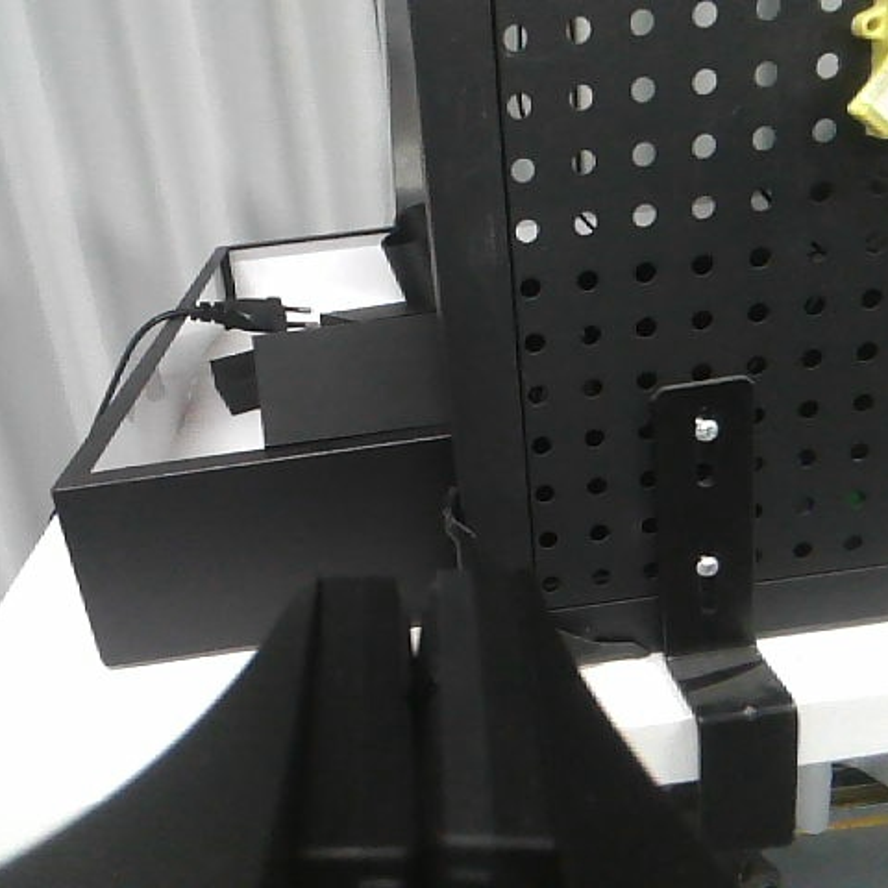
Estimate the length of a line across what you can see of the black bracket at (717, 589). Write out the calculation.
Physical span ≈ 14.6 cm
Opposite edges: (690, 383), (752, 847)
Apparent span = √((752 − 690)² + (847 − 383)²) = 468 px
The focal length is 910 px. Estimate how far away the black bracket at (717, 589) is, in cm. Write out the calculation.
Depth = focal length × physical span ÷ apparent span = 910 × 14.6 ÷ 468 = 28.4 cm
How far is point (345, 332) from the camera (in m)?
0.32
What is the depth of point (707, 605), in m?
0.29
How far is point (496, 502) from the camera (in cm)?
27.2
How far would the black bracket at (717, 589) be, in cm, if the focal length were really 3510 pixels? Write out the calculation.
Depth = focal length × physical span ÷ apparent span = 3510 × 14.6 ÷ 468 = 109.5 cm
